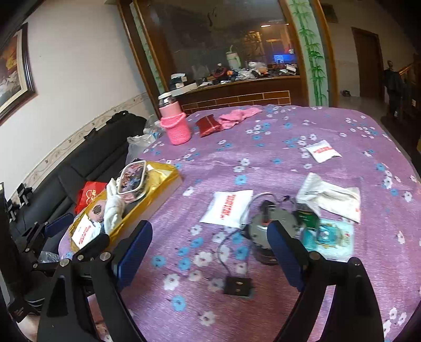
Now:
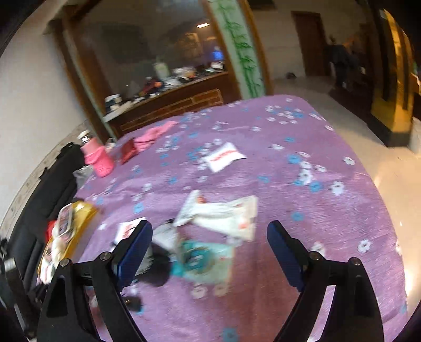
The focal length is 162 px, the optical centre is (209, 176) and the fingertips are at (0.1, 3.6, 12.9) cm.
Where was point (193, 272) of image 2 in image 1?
[324, 246]
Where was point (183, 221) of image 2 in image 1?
[310, 197]
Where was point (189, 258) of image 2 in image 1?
[319, 232]
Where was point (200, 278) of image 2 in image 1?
[330, 251]
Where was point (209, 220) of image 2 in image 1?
[328, 200]
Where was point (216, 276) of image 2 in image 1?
[344, 250]
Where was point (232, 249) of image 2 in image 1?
[352, 228]
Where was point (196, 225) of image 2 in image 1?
[315, 204]
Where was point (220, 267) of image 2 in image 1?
[346, 241]
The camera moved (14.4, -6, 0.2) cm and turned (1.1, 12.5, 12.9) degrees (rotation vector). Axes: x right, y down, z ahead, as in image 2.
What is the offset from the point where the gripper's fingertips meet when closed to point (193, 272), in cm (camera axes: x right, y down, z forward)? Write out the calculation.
In image 1: (324, 246)
Lens distortion: too large to triangulate
Estimated depth ≈ 17.5 cm
Right of the camera ≈ -2.0 cm
Down from the camera ≈ 11.9 cm
Offset = (right, down, depth) − fingertips = (-2.0, 11.9, 17.5) − (0.1, 3.6, 12.9) = (-2.1, 8.3, 4.6) cm
Between the fingers? no
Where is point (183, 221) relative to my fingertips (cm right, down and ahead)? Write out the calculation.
In image 1: (310, 197)
Lens distortion: too large to triangulate
Estimated depth ≈ 24.4 cm
Right of the camera ≈ -4.1 cm
Down from the camera ≈ 6.9 cm
Offset = (right, down, depth) − fingertips = (-4.1, 6.9, 24.4) − (0.1, 3.6, 12.9) = (-4.2, 3.3, 11.5) cm
Between the fingers? no
